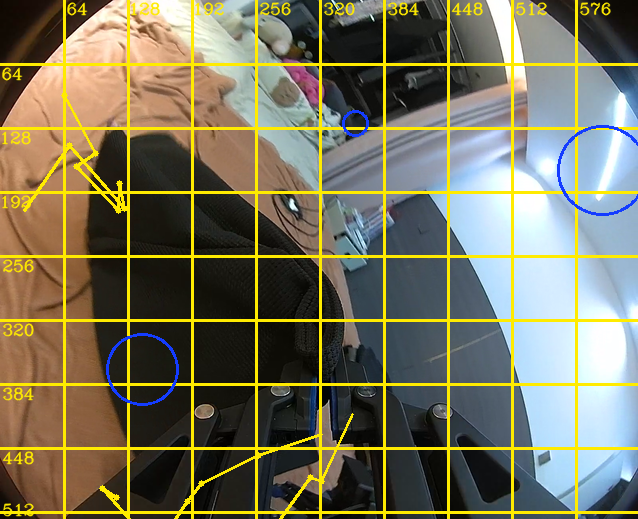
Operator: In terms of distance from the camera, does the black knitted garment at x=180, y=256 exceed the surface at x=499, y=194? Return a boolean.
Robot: false
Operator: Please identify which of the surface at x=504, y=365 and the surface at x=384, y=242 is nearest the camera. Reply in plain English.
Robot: I'd say the surface at x=504, y=365.
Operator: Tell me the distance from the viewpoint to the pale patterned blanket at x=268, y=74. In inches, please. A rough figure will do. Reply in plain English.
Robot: I'd say 41 inches.
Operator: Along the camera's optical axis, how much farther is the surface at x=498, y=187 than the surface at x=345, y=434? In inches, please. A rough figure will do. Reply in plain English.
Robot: Approximately 60 inches.
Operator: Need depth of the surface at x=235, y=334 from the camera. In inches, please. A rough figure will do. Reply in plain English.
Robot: Roughly 5 inches from the viewpoint.
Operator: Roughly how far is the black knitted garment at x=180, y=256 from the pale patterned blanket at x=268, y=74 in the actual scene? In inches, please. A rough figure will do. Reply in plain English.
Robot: 59 inches
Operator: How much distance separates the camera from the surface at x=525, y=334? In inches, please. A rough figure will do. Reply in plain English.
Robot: Approximately 45 inches.
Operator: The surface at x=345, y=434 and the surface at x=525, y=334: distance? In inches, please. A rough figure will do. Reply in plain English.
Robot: About 68 inches.
